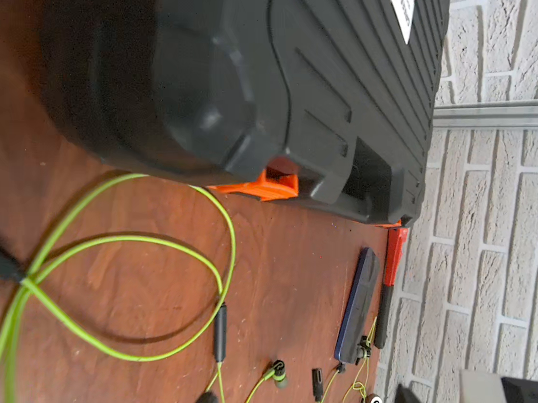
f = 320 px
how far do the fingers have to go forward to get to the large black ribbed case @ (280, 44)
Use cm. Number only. 6.5
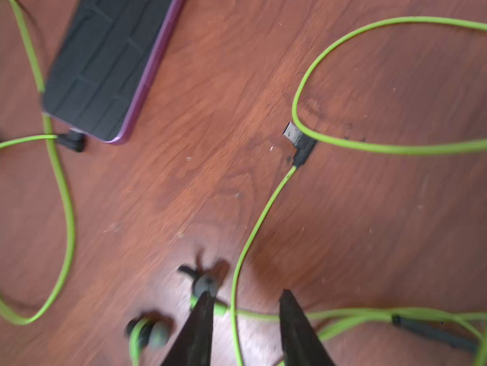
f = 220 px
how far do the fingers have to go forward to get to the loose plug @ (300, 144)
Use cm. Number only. 5.6
